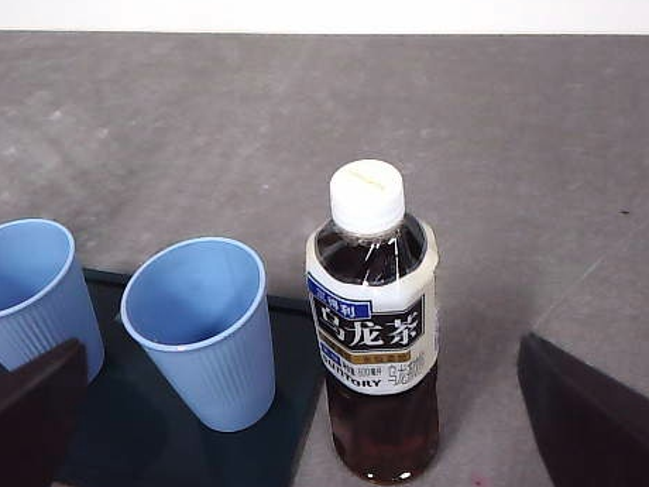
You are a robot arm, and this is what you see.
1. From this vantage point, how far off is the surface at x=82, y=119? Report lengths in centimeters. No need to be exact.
70
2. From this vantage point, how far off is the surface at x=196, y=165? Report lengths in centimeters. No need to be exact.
62
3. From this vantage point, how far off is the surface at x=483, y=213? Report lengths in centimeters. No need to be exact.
54
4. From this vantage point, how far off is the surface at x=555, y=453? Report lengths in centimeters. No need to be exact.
11
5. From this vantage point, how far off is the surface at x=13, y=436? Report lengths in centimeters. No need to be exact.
10
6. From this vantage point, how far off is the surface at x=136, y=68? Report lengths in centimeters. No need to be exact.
76
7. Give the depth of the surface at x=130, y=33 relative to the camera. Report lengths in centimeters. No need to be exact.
83
